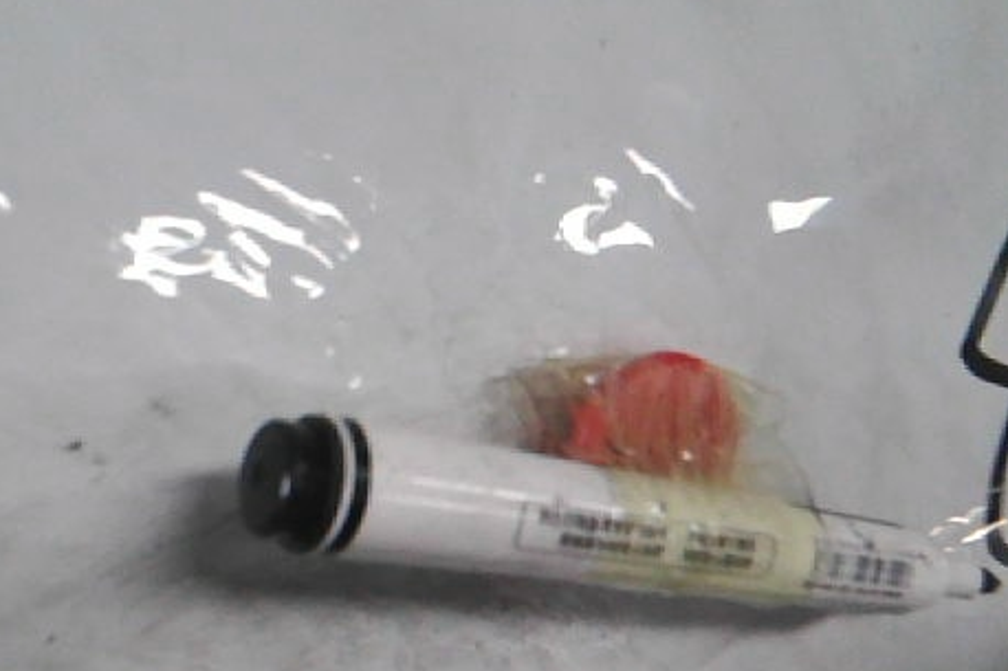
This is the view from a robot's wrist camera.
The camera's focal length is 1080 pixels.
Operator: Where along the depth axis is the marker near <331, 485>, counting from the camera in inches?
Robot: Approximately 4.4 in
Operator: Give me the width of the marker near <331, 485>, please. (Unit: inches)
Robot: Approximately 0.6 in
